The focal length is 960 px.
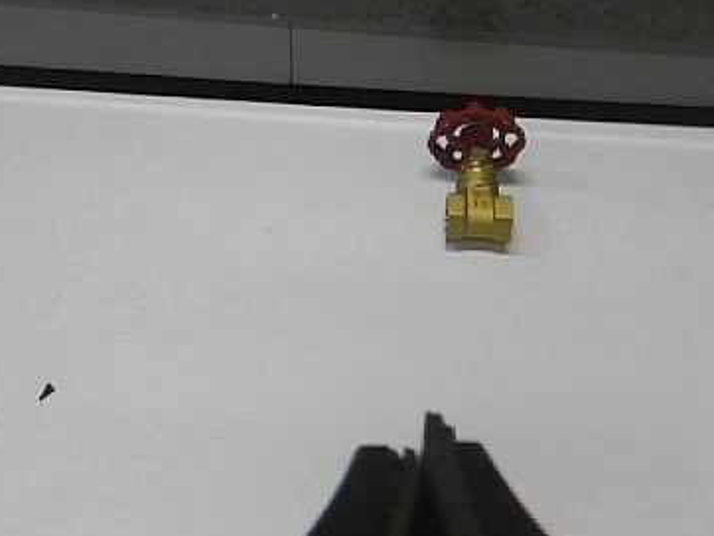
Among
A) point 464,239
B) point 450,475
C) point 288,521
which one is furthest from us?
point 464,239

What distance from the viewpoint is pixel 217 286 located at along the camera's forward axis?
467 millimetres

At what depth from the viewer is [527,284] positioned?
474 mm

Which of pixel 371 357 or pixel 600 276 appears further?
pixel 600 276

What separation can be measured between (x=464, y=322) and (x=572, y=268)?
0.229 feet

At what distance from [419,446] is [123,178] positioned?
0.758 feet

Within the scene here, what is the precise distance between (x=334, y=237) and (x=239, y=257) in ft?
0.16

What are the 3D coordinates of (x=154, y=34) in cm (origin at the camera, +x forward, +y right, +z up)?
(56.1, -11.4, 13.2)

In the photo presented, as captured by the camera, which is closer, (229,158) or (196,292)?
(196,292)

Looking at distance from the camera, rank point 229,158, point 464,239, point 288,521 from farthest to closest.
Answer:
point 229,158, point 464,239, point 288,521

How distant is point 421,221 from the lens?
1.662ft

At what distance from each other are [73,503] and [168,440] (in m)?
0.04

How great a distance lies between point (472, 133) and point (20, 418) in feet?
0.86

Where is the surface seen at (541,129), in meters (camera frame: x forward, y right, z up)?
(0.571, 0.110, 0.083)

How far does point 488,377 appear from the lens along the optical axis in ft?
1.41

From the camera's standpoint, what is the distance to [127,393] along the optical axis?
1.368 ft

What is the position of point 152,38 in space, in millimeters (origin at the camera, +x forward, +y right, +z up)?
(563, -116, 131)

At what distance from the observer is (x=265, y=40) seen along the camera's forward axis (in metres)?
0.56

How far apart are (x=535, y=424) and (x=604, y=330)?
70mm

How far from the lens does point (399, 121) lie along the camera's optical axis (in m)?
0.57

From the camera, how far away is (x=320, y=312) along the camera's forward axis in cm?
45.6

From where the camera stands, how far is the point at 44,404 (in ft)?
1.35

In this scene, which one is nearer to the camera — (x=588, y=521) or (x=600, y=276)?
(x=588, y=521)
